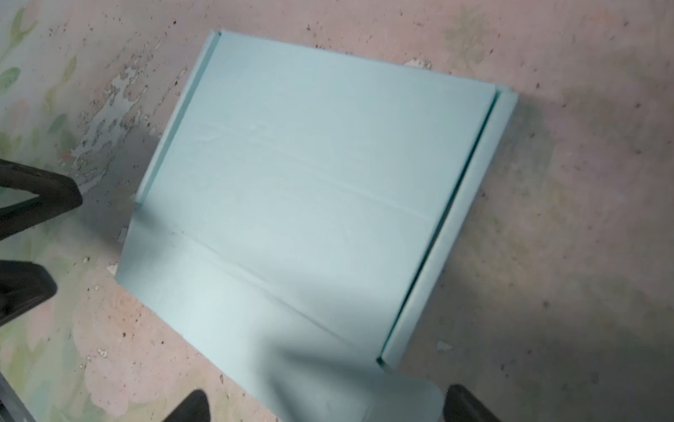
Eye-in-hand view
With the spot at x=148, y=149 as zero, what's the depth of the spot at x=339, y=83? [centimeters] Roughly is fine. About -9 cm
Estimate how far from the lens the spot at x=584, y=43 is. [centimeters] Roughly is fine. About 15 cm
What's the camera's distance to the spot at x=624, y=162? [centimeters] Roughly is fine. About 13 cm
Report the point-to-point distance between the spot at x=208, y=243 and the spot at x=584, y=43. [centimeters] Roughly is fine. About 20 cm
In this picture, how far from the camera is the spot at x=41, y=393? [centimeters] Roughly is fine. About 19 cm
